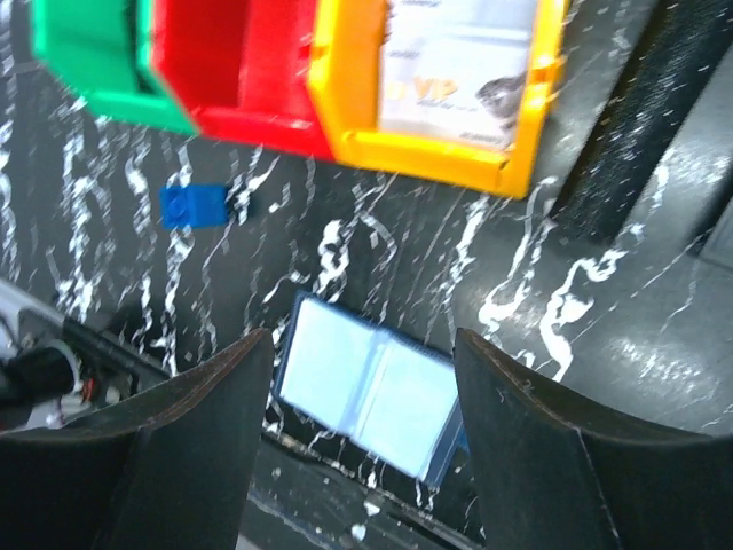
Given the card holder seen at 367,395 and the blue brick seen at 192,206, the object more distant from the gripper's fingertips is the blue brick.
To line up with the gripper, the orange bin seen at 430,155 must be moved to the left in this image.
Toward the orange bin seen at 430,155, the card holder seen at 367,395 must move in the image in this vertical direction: up.
